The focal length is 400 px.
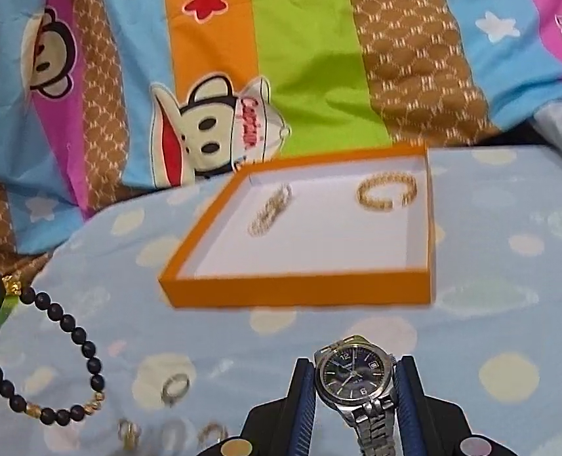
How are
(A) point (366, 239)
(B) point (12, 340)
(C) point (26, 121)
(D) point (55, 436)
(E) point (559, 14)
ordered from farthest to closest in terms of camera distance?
(C) point (26, 121) → (E) point (559, 14) → (B) point (12, 340) → (A) point (366, 239) → (D) point (55, 436)

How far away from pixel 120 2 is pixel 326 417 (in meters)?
0.659

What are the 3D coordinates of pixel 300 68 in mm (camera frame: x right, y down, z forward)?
(20, -226, 547)

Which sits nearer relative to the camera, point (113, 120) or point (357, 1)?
point (357, 1)

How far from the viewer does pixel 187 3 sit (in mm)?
566

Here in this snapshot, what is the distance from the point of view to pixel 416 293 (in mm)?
253

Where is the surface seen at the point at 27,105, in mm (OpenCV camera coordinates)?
(-486, -238, 634)

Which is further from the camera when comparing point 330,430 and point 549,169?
point 549,169

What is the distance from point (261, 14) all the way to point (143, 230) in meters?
0.361

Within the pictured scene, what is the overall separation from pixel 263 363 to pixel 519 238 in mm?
218

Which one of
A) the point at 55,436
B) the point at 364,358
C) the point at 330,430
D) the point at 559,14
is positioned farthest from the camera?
the point at 559,14

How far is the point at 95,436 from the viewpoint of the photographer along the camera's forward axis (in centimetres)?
24.2

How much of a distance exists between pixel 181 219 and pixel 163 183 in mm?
170

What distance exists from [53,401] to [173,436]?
0.137 metres

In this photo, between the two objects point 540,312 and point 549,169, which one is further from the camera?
point 549,169

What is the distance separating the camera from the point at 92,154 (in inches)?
26.54

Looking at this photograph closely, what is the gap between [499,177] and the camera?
36.8 cm

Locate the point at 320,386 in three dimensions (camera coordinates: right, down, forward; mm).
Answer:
(10, 46, 111)

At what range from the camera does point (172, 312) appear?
1.083 ft

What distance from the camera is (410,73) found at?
1.683ft

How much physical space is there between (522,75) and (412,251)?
1.085ft

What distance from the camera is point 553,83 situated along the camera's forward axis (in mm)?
428

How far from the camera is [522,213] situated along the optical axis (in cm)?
30.9
